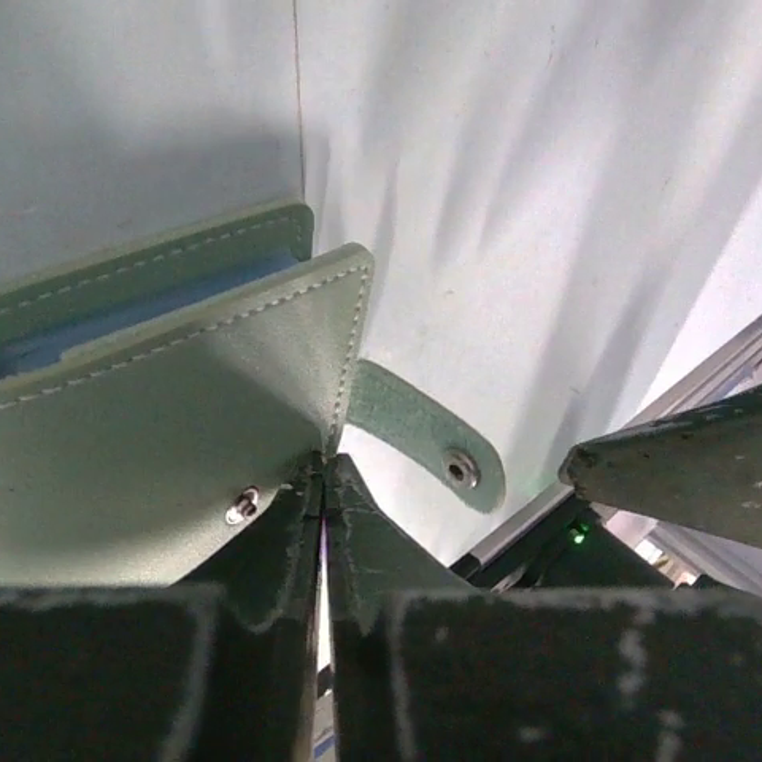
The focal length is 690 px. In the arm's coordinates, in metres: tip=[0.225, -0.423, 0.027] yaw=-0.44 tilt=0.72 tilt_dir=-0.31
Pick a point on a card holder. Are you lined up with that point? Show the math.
Card holder: pixel (126, 388)
Going straight down, the gripper lands at: (276, 426)
Gap right in the image ≈ -0.037 m
Gap up in the image ≈ 0.051 m
Image right, in the arm's axes = (cos(yaw), sin(yaw)) = (cos(-0.44), sin(-0.44)) = (0.905, -0.426)
Image up, in the arm's axes = (-sin(yaw), cos(yaw)) = (0.426, 0.905)
Move = gap right × image right + gap up × image up = -0.037 × (0.905, -0.426) + 0.051 × (0.426, 0.905) = (-0.012, 0.062) m
Target = tip + move = (0.225, -0.423) + (-0.012, 0.062) = (0.213, -0.361) m
Distance to move = √((-0.012)² + 0.062²) = 0.063 m
Lined up (within 0.02 m)? 0.063 ≥ 0.02, so no
